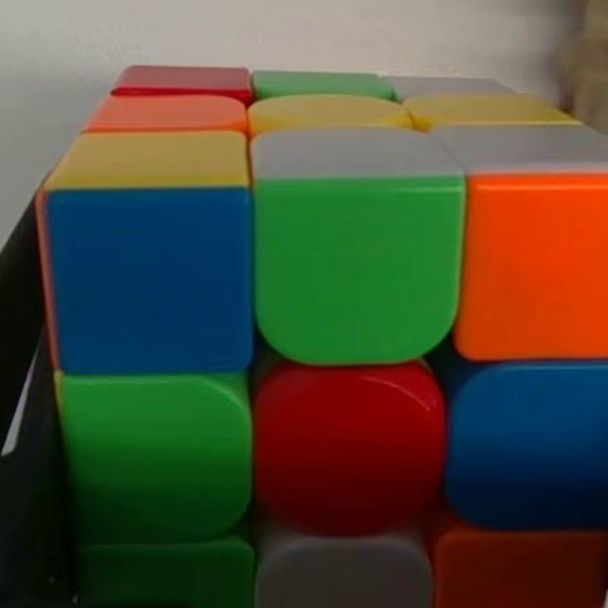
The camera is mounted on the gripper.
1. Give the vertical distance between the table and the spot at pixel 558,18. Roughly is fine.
0.00 m
